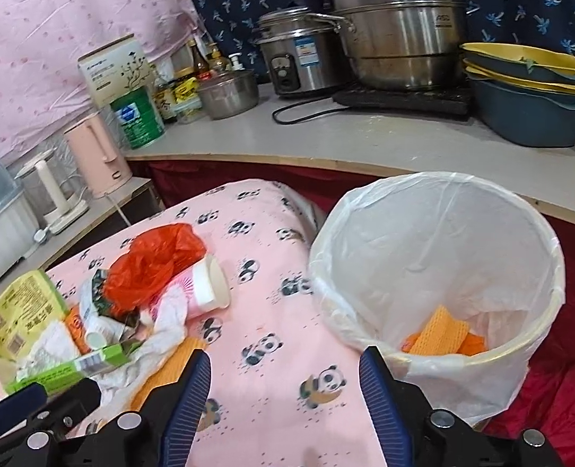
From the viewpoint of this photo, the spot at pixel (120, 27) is 95.9 centimeters away.
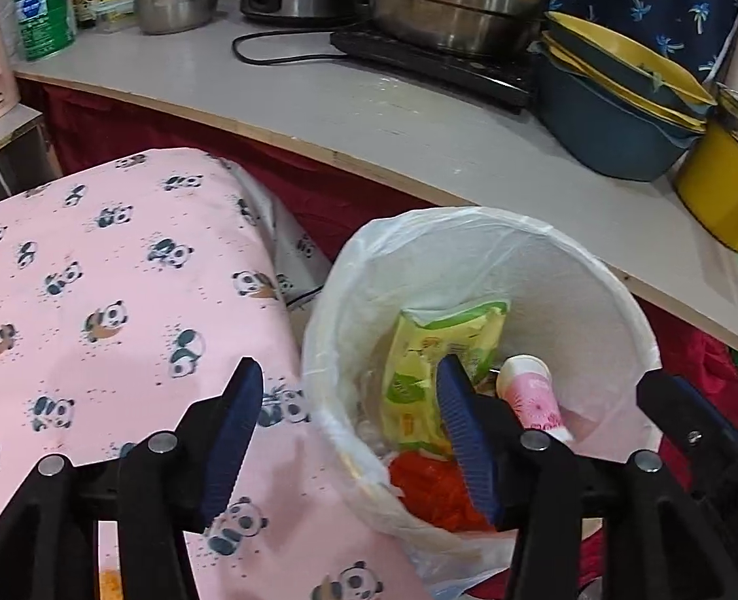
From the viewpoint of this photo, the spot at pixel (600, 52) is 29.2 centimeters away.
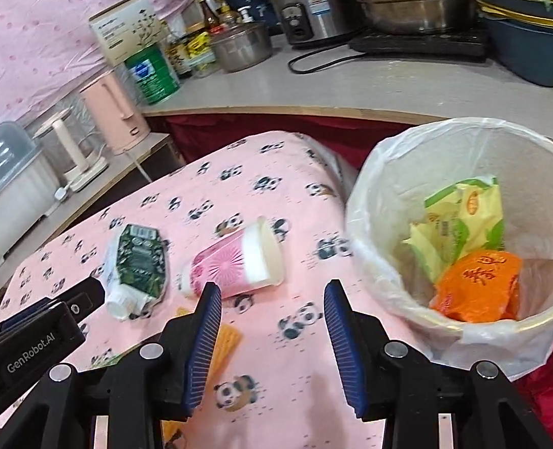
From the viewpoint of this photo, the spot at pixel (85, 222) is 55.0 centimeters away.
